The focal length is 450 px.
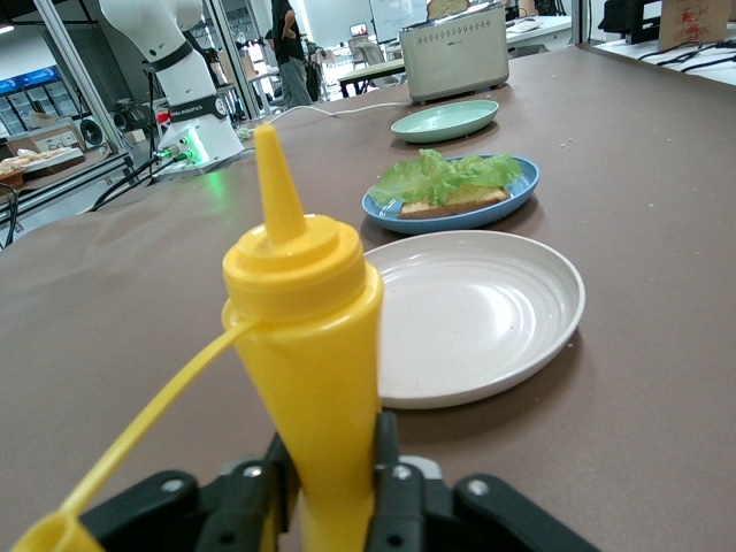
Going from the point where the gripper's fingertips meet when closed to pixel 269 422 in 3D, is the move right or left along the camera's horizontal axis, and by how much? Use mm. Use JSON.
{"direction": "left", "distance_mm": 52}

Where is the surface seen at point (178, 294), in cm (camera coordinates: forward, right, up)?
(46.8, -20.2, -1.8)

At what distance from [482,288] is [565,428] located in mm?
138

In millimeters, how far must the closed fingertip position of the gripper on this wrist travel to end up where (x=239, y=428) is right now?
136

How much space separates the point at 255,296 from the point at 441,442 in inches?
6.70

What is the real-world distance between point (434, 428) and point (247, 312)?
171 millimetres

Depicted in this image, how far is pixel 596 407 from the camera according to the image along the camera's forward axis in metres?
0.230

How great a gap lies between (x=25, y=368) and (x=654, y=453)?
0.489 meters

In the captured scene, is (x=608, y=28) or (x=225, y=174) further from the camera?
(x=608, y=28)

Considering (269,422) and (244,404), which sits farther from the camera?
(244,404)

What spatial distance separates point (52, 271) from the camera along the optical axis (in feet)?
2.069

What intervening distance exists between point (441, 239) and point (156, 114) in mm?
951

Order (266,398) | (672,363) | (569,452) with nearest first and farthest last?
(266,398), (569,452), (672,363)

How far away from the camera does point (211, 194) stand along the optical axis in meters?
0.810

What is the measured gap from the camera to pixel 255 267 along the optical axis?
9.8 centimetres

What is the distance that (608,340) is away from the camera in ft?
0.881

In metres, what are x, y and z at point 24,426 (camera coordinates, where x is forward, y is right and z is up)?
(0.327, -0.257, -0.110)

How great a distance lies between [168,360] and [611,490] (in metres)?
0.319

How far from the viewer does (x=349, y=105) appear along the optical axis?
141.2 cm

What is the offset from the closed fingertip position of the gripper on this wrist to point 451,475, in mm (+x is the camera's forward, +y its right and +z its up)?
(51, 50, -36)

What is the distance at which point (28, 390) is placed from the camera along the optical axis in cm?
36.9

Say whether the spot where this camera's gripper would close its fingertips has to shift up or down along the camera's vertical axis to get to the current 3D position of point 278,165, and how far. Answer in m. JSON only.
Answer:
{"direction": "up", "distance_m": 0.084}

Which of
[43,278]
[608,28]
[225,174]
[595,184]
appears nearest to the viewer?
[595,184]

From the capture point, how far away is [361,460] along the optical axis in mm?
131

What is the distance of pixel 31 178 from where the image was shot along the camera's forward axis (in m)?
1.743

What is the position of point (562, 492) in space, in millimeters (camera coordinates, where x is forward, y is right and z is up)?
(195, 85, -95)

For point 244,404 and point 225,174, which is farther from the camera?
point 225,174
